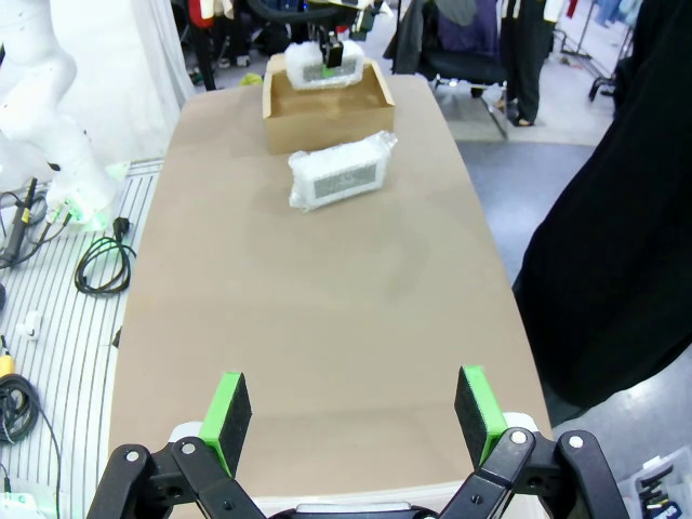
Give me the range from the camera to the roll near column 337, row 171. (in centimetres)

60.4 centimetres, roughly.

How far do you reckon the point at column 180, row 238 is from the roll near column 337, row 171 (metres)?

About 0.288 metres, straight-line.

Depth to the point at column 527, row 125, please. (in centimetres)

Somewhere near 228.7 centimetres.

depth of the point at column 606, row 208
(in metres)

Close to 0.464 metres.

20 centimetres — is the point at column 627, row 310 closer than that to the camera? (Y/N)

N

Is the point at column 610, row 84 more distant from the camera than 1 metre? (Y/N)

Y

